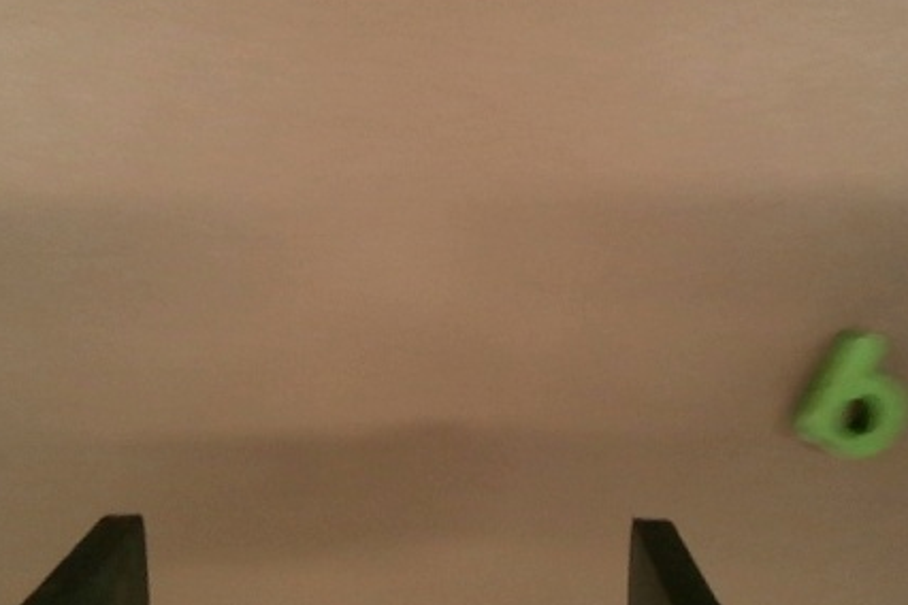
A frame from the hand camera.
Moving straight along its axis, the tool tip reaches the level of the small green letter at (851, 414) after 7.0 cm.
Measured in the wrist cam image, the small green letter at (851, 414)'s vertical distance from the end effector's aim line is 1.1 cm up.
Measured left/right from the fingertips, the small green letter at (851, 414) sits 12.7 cm to the right.
